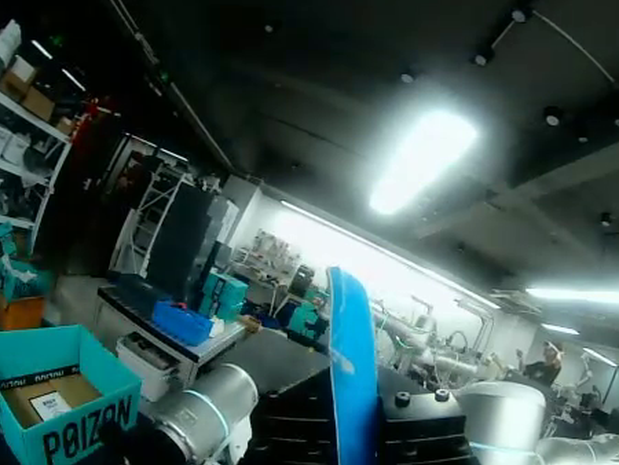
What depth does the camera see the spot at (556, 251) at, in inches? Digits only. 90.7
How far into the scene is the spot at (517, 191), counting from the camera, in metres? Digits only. 1.804
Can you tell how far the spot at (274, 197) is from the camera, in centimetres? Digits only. 473.0
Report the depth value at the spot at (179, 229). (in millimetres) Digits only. 1750
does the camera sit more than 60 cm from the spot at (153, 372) Yes.
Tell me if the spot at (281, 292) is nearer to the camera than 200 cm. No.
